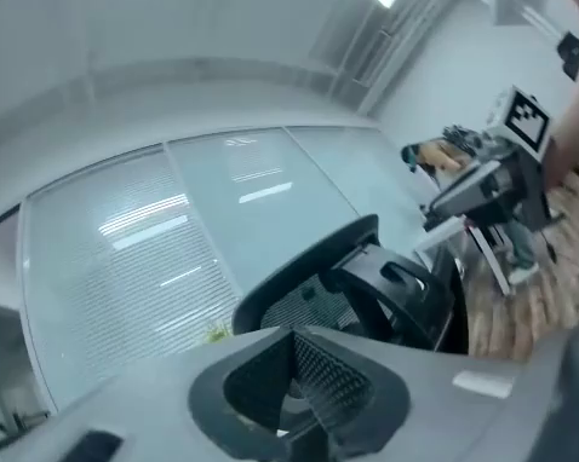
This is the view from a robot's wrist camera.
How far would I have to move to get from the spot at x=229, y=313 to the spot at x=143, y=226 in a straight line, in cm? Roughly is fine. 63
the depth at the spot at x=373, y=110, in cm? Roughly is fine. 299
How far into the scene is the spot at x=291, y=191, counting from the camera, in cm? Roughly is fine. 126
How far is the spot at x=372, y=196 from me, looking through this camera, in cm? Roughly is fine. 162
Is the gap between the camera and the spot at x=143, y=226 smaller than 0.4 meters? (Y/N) N
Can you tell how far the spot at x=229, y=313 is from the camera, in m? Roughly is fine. 0.75
